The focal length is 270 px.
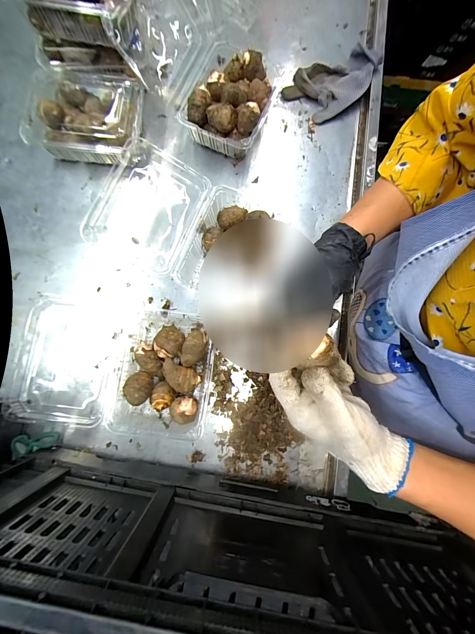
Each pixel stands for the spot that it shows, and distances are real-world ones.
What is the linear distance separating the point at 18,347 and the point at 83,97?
41.8cm

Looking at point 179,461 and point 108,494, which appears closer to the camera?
point 108,494

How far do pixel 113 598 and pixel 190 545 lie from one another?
0.094 metres

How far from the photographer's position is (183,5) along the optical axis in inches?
18.41

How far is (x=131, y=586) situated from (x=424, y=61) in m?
1.478

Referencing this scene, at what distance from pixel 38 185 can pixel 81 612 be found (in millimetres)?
569

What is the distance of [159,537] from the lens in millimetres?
258

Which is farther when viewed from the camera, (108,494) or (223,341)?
(223,341)

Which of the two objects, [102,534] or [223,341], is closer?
[102,534]

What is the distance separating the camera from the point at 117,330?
42.4cm

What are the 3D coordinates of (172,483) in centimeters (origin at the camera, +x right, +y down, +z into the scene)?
(-8.4, 21.4, 34.4)

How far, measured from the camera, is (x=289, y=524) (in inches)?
12.47

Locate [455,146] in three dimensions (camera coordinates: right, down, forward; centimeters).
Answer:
(21.9, -17.2, 26.8)

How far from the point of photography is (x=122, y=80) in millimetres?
444

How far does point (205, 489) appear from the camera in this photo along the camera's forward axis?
0.345 metres

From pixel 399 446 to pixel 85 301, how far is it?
45.8 centimetres

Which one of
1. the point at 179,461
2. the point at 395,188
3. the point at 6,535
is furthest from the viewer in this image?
the point at 179,461

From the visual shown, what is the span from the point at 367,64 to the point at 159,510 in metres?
0.765

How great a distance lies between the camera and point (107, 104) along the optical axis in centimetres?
44.4

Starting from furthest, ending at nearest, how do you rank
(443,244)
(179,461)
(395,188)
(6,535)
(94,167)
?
(94,167), (179,461), (395,188), (6,535), (443,244)

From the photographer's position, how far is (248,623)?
174 millimetres

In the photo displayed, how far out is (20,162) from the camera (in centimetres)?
46.9

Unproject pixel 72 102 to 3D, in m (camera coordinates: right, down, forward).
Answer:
(-0.271, -0.353, 0.439)
